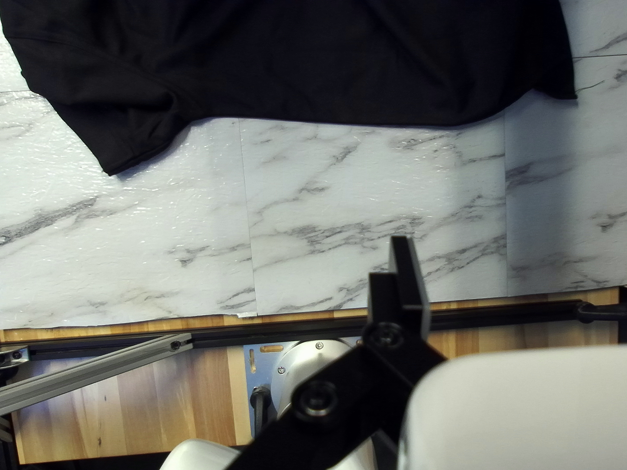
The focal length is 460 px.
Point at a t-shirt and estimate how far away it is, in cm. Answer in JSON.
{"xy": [315, 61], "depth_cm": 51.7}
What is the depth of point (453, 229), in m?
0.555
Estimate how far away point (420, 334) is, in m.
0.108
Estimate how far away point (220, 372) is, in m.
0.573
